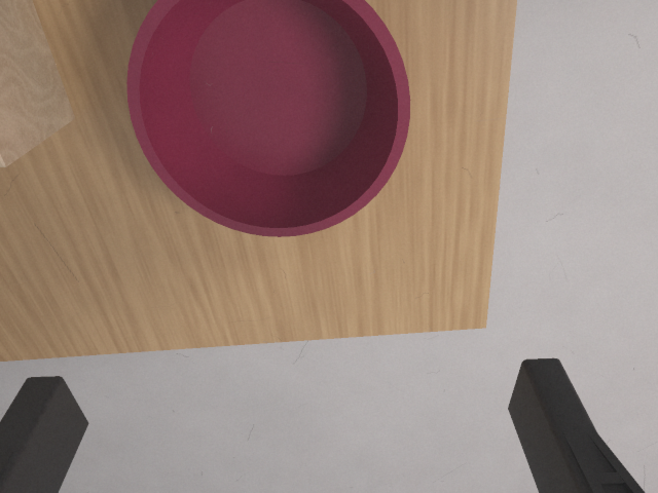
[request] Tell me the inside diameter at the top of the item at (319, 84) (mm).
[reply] 76 millimeters
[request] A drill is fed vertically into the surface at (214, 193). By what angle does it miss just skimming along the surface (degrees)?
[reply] 13°
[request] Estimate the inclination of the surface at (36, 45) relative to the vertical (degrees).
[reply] 0°
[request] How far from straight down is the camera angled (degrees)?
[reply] 34°
